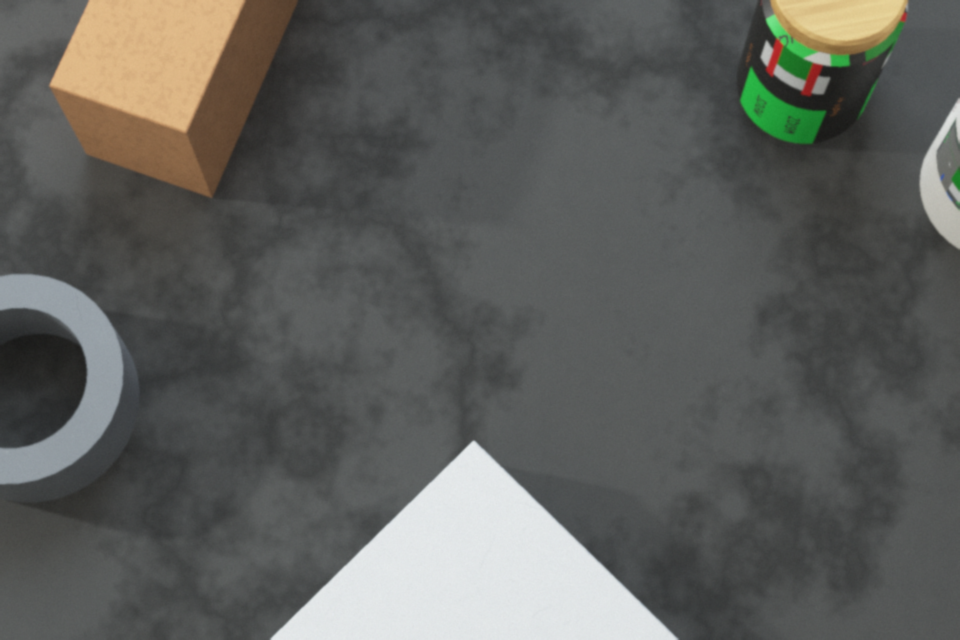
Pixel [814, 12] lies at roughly 94.4 cm from the camera.
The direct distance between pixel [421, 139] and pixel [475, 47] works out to 6.5 cm.
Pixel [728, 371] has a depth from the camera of 102.4 cm.
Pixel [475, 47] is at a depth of 108.1 cm.
